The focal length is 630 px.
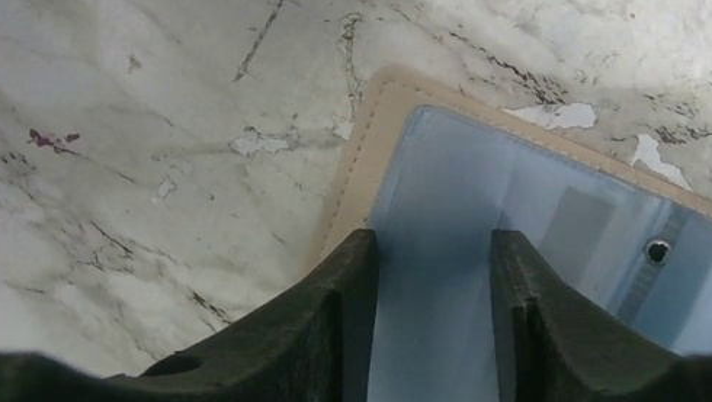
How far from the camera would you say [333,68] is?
15.6cm

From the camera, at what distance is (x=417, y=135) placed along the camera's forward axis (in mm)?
154

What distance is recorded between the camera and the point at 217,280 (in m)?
0.181

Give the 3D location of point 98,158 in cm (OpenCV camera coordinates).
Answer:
(-6.7, -1.2, 18.0)

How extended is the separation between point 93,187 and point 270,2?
72 millimetres

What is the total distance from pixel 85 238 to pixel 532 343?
0.475 ft

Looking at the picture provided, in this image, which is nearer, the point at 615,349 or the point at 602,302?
the point at 615,349

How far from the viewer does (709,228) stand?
0.138 m

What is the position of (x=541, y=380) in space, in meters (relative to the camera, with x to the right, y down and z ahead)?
(0.020, 0.019, 0.065)

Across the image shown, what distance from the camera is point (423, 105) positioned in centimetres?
15.2

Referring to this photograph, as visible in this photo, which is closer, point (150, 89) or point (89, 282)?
point (150, 89)

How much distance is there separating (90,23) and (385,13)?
7.6 centimetres

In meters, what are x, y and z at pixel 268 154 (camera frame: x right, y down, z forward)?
(-0.022, -0.012, 0.167)

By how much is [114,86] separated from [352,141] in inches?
2.51

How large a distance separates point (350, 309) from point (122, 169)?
9.7 cm

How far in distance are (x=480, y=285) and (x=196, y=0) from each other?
9.9cm

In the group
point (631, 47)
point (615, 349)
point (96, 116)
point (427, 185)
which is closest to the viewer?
point (615, 349)

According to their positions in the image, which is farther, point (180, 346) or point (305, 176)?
point (180, 346)

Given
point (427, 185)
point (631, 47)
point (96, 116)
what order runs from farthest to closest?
1. point (96, 116)
2. point (427, 185)
3. point (631, 47)

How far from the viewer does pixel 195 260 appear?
18.1 cm

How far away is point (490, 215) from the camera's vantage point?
0.500ft

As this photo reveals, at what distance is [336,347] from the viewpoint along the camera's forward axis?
0.097 m

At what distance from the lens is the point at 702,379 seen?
1.23 inches
